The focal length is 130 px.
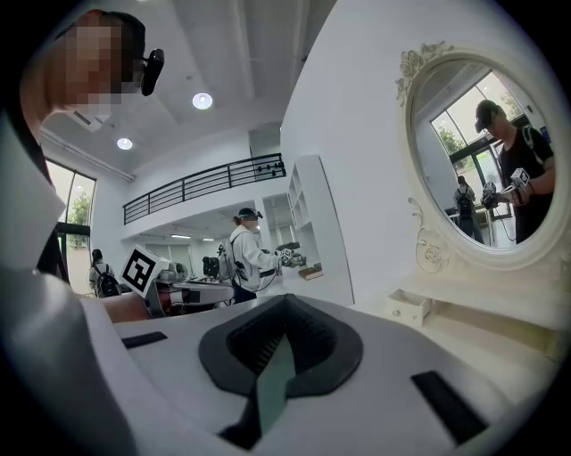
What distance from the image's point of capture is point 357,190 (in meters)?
0.812

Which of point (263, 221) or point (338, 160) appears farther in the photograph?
point (263, 221)

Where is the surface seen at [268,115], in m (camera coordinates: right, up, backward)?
(-0.549, 3.577, -3.482)

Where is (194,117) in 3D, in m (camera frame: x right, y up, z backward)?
(-2.969, 3.633, -3.105)

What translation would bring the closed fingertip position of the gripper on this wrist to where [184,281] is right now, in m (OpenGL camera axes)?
(-0.168, -0.039, -0.085)

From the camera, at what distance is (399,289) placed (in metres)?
0.399

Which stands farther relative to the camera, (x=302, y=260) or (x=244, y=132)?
(x=244, y=132)

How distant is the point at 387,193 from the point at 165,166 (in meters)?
5.563

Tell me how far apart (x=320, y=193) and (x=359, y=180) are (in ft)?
1.509

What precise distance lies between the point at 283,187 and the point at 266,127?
2.331 meters

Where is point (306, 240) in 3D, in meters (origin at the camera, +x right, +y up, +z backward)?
(0.283, -0.155, -1.803)

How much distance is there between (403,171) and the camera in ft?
1.418

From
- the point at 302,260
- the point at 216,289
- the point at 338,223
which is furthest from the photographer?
the point at 302,260

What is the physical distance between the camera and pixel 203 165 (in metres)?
3.465

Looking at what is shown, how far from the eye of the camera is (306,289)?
1.129 metres

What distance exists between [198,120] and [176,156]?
1363 millimetres

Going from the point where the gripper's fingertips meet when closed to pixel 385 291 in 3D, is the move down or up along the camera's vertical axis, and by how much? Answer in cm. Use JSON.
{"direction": "down", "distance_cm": 33.1}

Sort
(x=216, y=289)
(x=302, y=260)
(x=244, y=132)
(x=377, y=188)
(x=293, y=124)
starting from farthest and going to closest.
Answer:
(x=244, y=132)
(x=293, y=124)
(x=302, y=260)
(x=377, y=188)
(x=216, y=289)

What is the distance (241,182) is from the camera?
3470mm

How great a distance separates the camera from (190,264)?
535.2cm

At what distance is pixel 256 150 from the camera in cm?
388.4

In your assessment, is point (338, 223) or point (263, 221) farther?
point (263, 221)

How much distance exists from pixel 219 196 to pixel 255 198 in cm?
98.2

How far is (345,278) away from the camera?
44.05 inches

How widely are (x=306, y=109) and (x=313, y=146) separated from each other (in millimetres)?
451

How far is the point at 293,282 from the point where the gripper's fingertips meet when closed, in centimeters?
112.8

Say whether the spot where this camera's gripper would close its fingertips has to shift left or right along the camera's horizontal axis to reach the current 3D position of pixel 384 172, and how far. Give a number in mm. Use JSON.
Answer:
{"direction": "right", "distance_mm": 492}
